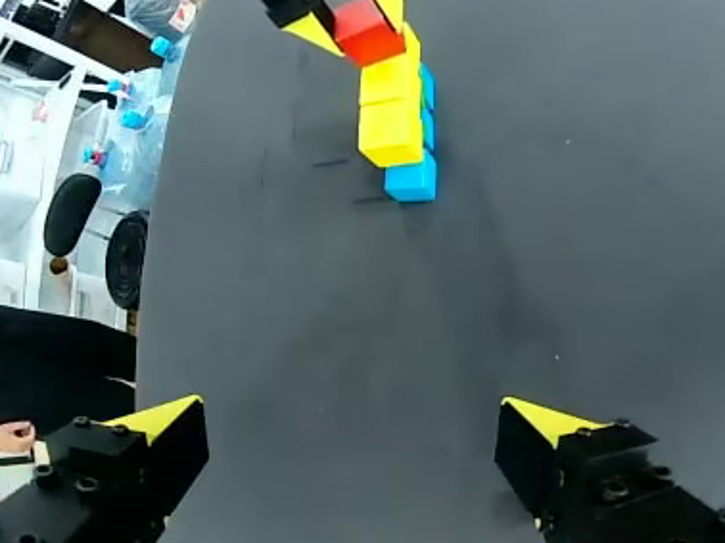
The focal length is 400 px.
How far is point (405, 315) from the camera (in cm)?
29.5
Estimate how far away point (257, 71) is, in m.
0.412
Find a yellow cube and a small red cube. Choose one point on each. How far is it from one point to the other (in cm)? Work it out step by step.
Yellow cube: at (392, 131), depth ≈ 22.3 cm
Small red cube: at (365, 35), depth ≈ 19.6 cm
Offset across the image ≈ 5.1 cm
Depth offset = 22.3 - 19.6 = 2.7 cm
Straight-line distance = √(offset across the image² + depth offset²) = √(5.1² + 2.7²) = 5.8 cm
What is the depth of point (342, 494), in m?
0.294
